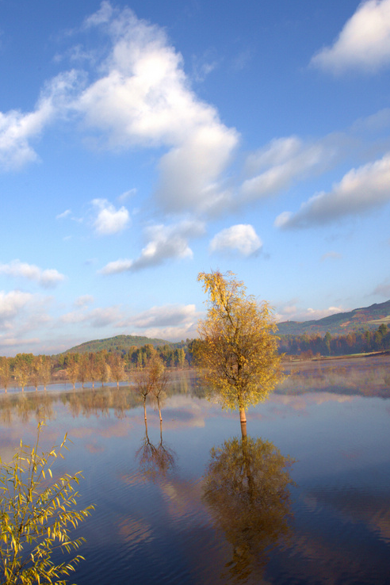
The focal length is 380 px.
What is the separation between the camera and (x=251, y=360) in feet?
105

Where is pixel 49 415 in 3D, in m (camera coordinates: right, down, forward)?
(-25.55, 22.05, 62.86)

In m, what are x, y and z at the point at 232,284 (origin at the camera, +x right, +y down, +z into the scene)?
(3.20, -0.42, 33.41)

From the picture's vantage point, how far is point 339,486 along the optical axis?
19.9m

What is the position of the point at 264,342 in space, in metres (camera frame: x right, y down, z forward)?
(5.82, 4.51, 32.31)

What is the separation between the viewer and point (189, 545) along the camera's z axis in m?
14.7

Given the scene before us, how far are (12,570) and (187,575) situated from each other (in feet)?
27.7

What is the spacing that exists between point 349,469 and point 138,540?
44.6 ft

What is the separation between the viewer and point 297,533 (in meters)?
14.8

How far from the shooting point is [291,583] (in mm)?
11484

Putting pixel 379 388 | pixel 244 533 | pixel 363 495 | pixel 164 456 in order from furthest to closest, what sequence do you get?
pixel 379 388, pixel 164 456, pixel 363 495, pixel 244 533

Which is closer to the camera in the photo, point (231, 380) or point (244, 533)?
point (244, 533)

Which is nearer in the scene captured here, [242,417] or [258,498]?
[258,498]

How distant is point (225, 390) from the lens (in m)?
32.0

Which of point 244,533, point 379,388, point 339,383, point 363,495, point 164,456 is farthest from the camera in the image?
point 339,383

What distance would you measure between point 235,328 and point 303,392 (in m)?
37.8

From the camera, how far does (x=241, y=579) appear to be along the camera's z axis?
1189 centimetres

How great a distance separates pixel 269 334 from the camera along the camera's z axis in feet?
109

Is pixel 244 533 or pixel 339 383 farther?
pixel 339 383

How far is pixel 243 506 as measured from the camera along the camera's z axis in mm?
17998

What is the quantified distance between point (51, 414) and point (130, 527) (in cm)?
5437

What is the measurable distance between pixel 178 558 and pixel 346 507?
8.33m

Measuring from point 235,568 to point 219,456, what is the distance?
51.3 feet
